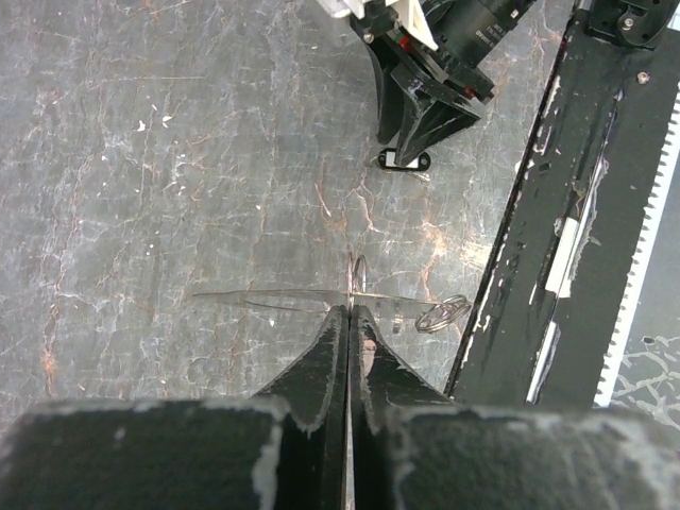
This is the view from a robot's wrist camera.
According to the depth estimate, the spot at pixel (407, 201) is 417 mm from the camera.
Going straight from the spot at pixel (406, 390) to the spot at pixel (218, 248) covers 360 mm.
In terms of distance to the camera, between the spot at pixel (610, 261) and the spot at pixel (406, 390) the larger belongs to the spot at pixel (610, 261).
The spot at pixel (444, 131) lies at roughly 369 mm from the camera.
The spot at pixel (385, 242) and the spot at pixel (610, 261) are 200 mm apart.
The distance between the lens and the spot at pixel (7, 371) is 410 mm.
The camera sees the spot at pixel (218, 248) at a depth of 419 mm.
